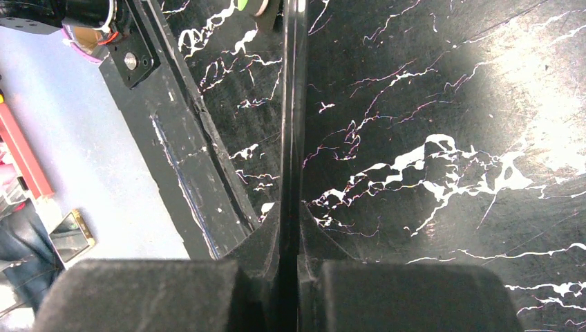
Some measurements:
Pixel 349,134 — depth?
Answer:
262 millimeters.
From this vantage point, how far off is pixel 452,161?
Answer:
It's roughly 227 millimeters from the lens.
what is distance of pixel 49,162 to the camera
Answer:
I'd estimate 575 millimeters.
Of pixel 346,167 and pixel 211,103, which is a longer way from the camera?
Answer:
Pixel 211,103.
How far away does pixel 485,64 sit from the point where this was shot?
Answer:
I'd say 201 millimeters.
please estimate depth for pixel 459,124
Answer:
Depth: 218 millimeters.
